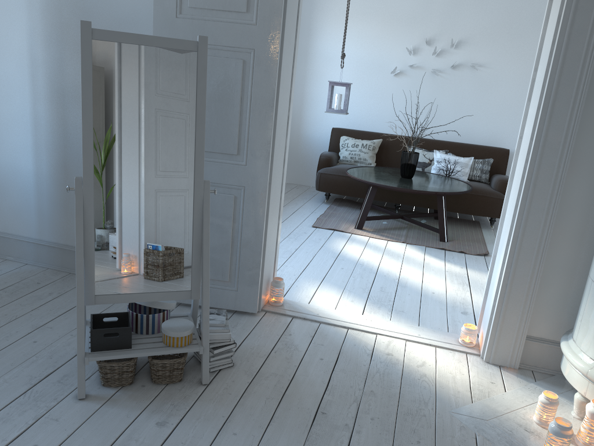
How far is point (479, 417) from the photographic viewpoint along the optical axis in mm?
2300

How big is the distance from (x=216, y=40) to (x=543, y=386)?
2.42 m

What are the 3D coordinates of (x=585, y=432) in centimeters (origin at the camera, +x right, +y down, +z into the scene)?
(120, 83, 214)

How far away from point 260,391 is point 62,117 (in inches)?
81.6

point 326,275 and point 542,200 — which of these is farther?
point 326,275

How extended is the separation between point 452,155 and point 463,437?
14.5ft

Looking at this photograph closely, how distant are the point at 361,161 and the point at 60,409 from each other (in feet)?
15.6

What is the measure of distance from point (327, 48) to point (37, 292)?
474 cm

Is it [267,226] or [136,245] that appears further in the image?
[267,226]

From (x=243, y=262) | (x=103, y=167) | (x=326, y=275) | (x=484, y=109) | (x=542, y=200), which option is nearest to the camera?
(x=103, y=167)

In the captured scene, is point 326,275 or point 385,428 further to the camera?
point 326,275

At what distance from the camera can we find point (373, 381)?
2.50 meters

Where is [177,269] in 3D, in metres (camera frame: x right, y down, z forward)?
(-0.53, 0.16, 2.29)

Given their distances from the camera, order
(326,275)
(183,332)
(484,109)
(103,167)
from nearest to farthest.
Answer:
1. (103,167)
2. (183,332)
3. (326,275)
4. (484,109)

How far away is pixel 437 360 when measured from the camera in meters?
2.75

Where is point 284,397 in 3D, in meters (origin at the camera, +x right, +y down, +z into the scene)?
(-0.06, 0.74, 2.30)

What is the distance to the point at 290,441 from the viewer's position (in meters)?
2.03

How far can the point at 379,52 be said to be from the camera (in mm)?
6329

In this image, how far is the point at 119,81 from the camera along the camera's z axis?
2.05 m

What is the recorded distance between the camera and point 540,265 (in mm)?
2586

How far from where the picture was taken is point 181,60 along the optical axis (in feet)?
6.95

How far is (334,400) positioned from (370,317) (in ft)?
3.03

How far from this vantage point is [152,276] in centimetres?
226
